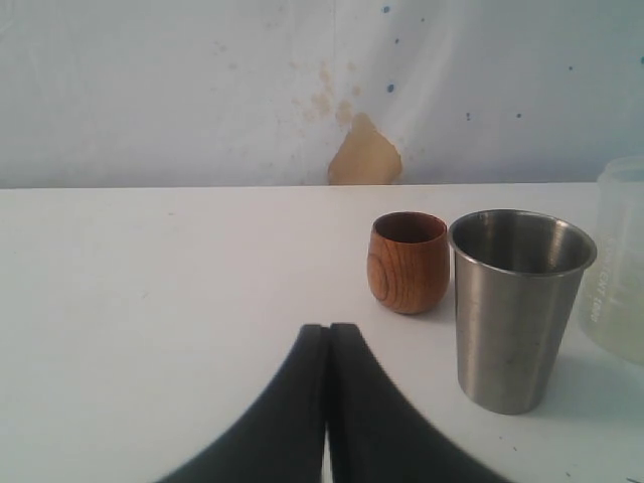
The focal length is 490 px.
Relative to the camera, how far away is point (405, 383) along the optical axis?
0.370 meters

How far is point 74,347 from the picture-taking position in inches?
16.49

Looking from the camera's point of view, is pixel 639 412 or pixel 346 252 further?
pixel 346 252

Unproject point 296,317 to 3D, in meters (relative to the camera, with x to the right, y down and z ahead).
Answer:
(-0.022, 0.088, 0.447)

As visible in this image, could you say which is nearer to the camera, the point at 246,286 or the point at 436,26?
the point at 246,286

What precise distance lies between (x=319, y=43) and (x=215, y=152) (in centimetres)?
21.9

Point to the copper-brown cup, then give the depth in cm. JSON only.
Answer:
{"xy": [407, 262], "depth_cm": 40.6}

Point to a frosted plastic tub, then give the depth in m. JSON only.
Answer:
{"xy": [624, 262], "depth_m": 0.363}

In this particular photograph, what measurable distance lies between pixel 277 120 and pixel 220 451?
0.674 metres

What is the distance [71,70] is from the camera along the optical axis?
696mm

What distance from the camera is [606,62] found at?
0.663m

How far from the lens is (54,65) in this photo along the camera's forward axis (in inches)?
27.29

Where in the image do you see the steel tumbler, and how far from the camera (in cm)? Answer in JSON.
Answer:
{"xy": [518, 301], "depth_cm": 29.4}

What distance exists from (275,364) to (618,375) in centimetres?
26.0

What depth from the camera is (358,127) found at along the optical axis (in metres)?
0.715

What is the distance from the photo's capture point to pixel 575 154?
2.368 ft

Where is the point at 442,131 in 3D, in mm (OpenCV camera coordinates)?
(175, -127, 713)

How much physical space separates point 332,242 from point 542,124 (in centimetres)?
36.3

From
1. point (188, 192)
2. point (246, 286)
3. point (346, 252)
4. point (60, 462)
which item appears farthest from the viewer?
point (188, 192)

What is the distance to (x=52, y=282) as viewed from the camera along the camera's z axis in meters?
0.512
